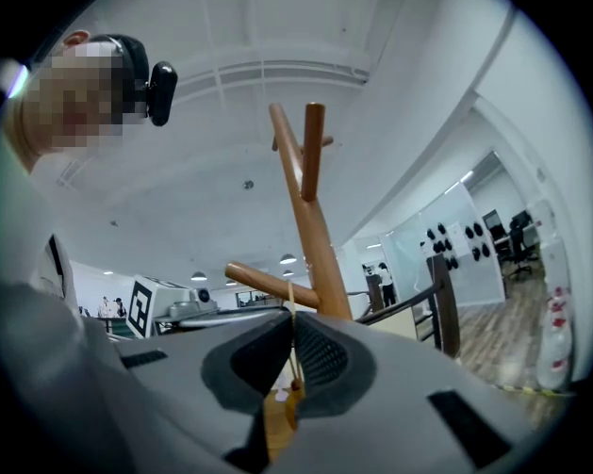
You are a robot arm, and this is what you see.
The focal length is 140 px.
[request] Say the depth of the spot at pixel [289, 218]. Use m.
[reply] roughly 4.433 m
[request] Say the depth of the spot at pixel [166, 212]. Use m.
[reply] roughly 2.822 m
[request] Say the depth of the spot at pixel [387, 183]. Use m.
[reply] roughly 1.589 m
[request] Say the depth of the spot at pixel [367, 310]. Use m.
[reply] roughly 2.201 m
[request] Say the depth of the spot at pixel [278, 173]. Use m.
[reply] roughly 2.889 m
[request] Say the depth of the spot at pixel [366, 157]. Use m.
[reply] roughly 1.829 m
